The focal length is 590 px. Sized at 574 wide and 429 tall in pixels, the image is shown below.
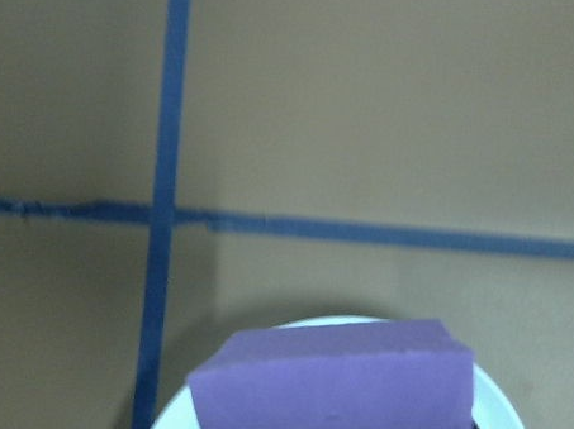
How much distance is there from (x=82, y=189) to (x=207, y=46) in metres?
0.088

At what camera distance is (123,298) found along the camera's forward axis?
27.2 centimetres

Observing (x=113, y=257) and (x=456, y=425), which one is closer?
(x=456, y=425)

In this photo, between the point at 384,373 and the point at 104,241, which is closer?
the point at 384,373

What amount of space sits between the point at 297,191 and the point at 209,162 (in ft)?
0.144

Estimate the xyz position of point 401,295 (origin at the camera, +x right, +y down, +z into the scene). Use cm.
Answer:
(5.6, 4.0, 28.8)

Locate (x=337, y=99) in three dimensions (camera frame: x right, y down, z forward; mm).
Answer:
(25, -56, 285)

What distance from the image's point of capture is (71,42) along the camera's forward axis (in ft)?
0.882

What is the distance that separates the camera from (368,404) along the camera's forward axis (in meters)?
0.128

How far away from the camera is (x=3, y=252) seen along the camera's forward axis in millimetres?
265

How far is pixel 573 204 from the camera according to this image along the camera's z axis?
299 mm

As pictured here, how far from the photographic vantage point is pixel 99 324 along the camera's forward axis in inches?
10.62

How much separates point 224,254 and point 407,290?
91 millimetres

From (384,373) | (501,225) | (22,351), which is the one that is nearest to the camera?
(384,373)

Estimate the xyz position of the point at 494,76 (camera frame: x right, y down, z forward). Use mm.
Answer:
(105, -70, 295)

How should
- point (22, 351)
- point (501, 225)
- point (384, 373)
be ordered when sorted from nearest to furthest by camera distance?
1. point (384, 373)
2. point (22, 351)
3. point (501, 225)

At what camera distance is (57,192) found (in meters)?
0.268

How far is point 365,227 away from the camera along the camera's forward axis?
286 millimetres

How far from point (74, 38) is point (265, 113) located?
9.3 cm

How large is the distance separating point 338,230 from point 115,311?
0.111m

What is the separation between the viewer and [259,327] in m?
0.279
